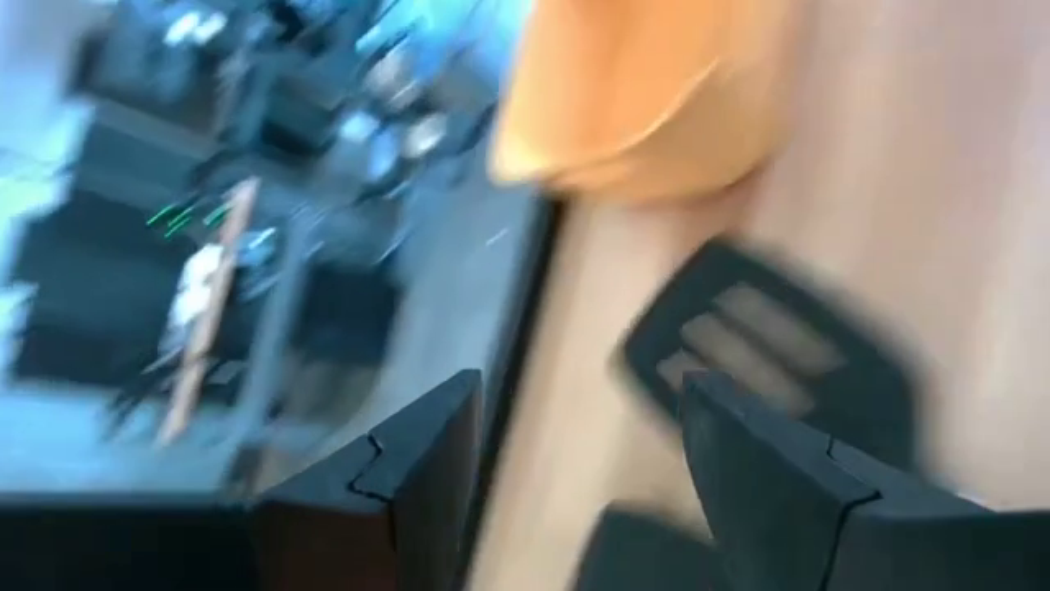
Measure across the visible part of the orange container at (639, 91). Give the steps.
Actual size ≈ 16.5 cm
Edges: (502, 102), (786, 102)
Size in the image = 786 − 502 = 284 px
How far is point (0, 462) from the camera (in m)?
2.407
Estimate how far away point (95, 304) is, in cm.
248.7
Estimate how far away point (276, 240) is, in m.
2.719
